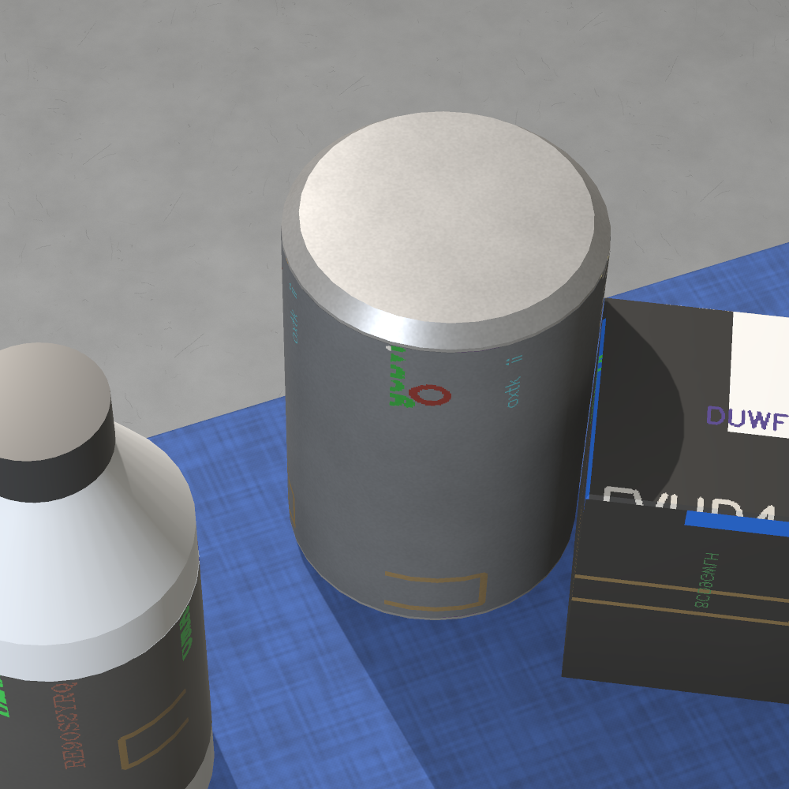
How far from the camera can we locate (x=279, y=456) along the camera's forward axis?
60.7 centimetres

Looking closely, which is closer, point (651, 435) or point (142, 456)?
point (142, 456)

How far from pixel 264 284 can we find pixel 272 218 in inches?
2.88

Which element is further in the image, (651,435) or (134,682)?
(651,435)

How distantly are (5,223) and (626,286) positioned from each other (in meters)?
0.507

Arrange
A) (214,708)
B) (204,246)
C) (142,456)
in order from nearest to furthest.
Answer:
(142,456)
(214,708)
(204,246)

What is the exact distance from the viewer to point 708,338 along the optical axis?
0.538 m

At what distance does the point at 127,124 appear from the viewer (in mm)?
1951

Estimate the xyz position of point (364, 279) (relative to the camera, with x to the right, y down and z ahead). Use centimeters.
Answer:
(-0.7, -2.5, 49.8)

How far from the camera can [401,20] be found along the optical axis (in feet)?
6.707

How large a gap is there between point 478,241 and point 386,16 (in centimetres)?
157.1

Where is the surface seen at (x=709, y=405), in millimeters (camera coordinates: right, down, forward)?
(72, 2, 525)

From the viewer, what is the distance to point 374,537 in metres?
0.548

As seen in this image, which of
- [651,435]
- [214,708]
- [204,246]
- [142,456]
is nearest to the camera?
[142,456]

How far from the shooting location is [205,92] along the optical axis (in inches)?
77.89

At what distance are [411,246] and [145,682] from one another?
111 mm

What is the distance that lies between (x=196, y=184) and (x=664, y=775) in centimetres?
140.4

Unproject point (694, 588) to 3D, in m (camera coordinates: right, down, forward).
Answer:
(0.069, 0.045, 0.528)

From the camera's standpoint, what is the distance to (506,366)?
1.636 ft

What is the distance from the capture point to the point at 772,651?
21.38 inches

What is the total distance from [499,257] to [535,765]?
0.127m

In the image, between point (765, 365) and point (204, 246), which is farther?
point (204, 246)

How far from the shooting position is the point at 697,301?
645mm
